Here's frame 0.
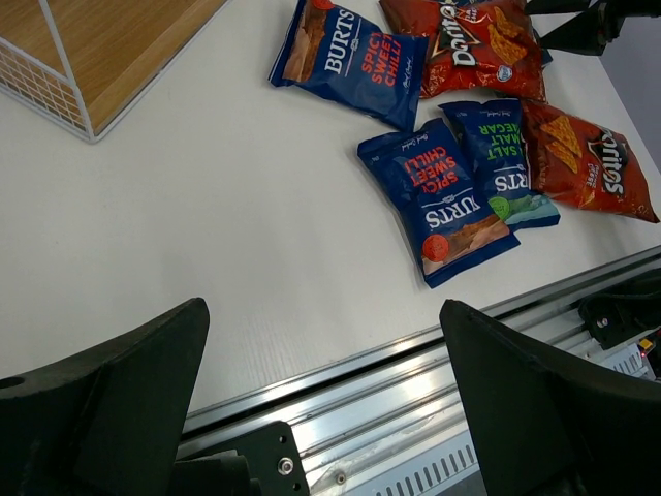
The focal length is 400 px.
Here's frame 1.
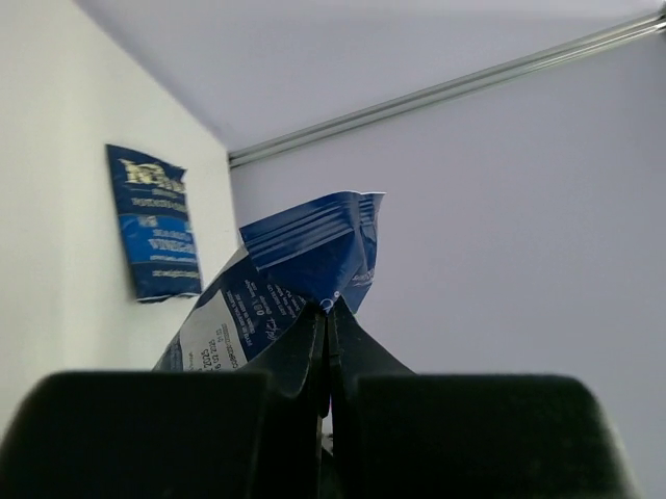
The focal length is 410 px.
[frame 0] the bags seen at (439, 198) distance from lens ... 45.9 cm
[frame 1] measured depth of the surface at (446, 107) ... 88.5 cm
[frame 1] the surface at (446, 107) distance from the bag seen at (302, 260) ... 85.5 cm
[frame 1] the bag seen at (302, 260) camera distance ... 13.5 cm
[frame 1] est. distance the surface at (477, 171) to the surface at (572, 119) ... 20.9 cm
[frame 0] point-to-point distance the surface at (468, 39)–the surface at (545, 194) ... 23.5 cm
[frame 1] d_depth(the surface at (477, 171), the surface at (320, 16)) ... 18.1 cm
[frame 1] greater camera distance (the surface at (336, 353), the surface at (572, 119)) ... The surface at (572, 119)
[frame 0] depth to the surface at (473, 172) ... 50.7 cm
